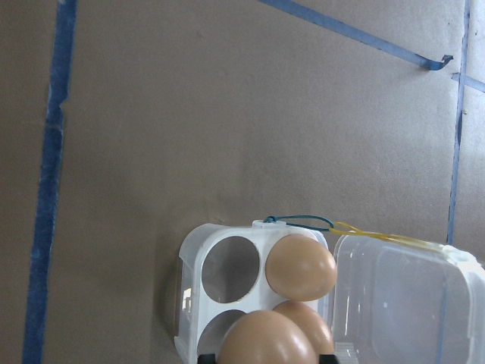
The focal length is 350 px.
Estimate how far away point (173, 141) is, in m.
0.23
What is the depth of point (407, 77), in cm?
34.8
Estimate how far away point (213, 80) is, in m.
0.24
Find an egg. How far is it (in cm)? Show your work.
Position in the image: (300, 268)
Edge pixels: (265, 267), (336, 267)
Apparent size = 336 - 265 = 71 px
Actual size ≈ 4.5 cm
Depth = focal length · actual size / apparent size = 350 · 4.5 / 71 = 22.2 cm
